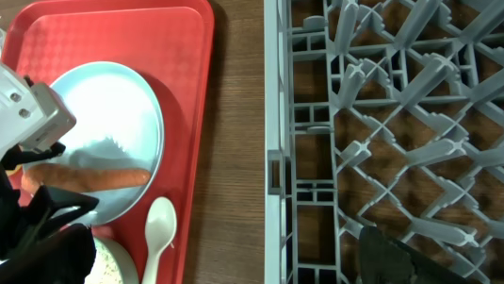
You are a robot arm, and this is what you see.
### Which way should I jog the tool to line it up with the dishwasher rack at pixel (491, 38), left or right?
right

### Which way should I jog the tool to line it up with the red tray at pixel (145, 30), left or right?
left

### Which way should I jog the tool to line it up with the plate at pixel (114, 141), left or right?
left

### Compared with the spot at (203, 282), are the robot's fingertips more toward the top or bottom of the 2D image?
top

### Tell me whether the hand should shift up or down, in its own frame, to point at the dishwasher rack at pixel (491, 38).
up

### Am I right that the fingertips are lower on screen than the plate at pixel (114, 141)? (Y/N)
Y

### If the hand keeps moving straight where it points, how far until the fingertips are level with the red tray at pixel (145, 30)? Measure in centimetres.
~31.3 centimetres

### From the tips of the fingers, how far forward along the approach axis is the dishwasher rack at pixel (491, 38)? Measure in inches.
~7.5 inches

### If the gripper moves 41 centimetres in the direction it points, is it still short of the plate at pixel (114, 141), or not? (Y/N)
N

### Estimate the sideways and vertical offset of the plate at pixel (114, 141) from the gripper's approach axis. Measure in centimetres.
left by 12.6 centimetres, down by 8.8 centimetres

